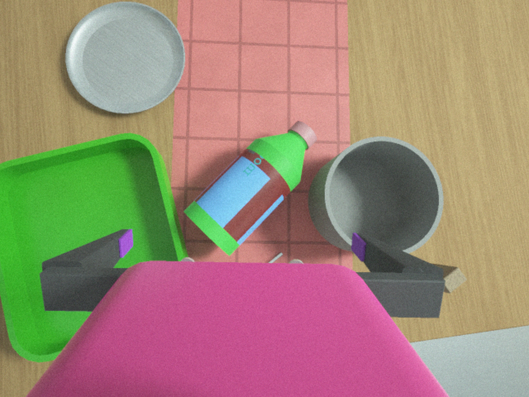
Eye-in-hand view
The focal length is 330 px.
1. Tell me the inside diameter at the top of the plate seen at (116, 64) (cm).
approx. 13.0cm
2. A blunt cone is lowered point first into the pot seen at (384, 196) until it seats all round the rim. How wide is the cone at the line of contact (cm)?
approx. 10.9cm
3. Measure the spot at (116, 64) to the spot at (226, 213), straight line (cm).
approx. 22.6cm
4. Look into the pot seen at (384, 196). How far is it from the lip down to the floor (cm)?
approx. 6.3cm
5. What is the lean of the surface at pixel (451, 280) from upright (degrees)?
approx. 89 deg
